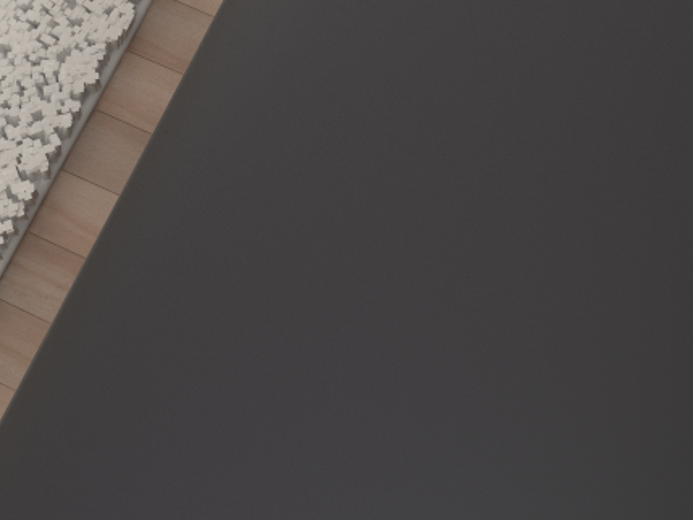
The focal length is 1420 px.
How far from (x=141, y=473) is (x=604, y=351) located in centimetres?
37

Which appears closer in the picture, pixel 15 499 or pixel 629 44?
pixel 15 499

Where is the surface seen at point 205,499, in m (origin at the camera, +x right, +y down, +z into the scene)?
(-0.11, 0.18, 1.08)

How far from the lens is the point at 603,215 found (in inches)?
45.8

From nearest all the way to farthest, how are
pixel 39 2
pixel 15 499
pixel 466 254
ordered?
1. pixel 15 499
2. pixel 466 254
3. pixel 39 2

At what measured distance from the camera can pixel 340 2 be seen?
1208mm

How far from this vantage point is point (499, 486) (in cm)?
110

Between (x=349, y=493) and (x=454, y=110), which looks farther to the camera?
(x=454, y=110)

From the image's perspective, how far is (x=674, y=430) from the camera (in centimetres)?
112

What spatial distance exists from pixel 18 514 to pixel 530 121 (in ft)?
1.69

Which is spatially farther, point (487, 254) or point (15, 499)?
point (487, 254)

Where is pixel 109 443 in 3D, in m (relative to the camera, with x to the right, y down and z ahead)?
(-0.18, 0.14, 1.09)

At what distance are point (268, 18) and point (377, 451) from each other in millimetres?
376

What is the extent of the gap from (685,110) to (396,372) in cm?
32

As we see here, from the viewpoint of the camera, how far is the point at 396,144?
1.17m

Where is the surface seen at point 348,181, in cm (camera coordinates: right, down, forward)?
(0, -6, 116)

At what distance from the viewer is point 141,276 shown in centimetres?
113

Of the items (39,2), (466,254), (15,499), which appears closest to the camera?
(15,499)

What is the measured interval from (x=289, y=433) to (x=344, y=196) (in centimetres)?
20

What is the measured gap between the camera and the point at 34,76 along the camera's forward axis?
1.65 meters

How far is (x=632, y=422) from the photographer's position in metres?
1.12

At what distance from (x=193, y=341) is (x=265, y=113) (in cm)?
20

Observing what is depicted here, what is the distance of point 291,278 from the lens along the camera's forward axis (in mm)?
1133
